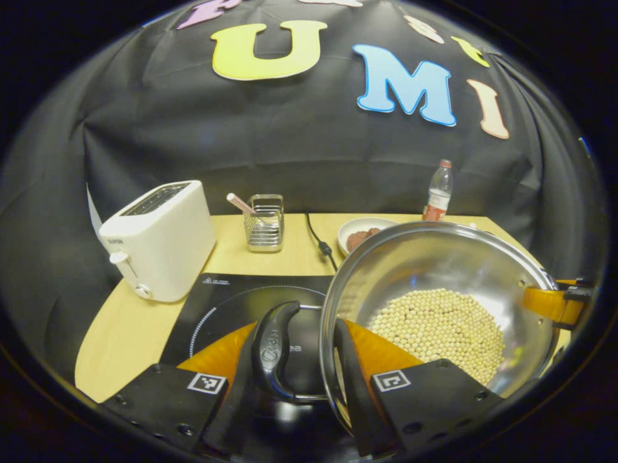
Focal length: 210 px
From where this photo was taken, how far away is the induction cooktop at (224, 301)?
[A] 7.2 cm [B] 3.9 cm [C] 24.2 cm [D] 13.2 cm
C
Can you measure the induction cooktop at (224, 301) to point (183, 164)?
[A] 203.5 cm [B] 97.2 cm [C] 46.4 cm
C
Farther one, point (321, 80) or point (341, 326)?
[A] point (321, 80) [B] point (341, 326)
A
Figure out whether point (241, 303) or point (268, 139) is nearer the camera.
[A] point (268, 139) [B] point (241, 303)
B
